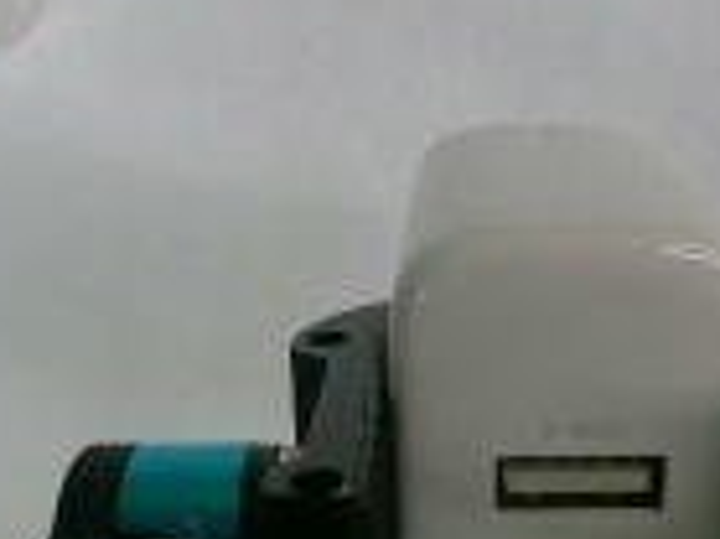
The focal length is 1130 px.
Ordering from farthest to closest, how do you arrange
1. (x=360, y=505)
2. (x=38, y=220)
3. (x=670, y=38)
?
(x=38, y=220) > (x=670, y=38) > (x=360, y=505)

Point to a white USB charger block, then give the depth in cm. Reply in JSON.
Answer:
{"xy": [582, 479], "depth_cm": 9.2}

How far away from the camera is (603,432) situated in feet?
0.299

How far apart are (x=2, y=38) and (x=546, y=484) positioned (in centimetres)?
18.2

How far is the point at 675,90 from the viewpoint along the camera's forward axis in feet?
0.757

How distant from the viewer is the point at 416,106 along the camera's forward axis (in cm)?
23.7

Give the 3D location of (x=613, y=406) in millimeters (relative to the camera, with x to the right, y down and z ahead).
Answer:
(21, 11, 91)

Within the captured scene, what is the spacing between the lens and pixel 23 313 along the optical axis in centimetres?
25.3

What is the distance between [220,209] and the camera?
0.245 metres

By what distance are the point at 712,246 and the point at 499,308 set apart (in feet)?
0.057

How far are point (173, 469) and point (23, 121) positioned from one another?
0.170 metres

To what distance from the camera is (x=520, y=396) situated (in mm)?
91

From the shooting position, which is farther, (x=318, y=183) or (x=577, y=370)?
(x=318, y=183)

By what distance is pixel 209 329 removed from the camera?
0.249 m

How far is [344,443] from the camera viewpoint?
0.086 metres

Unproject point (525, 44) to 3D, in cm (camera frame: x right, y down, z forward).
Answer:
(3.4, -4.5, 23.3)

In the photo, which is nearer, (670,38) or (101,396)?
(670,38)
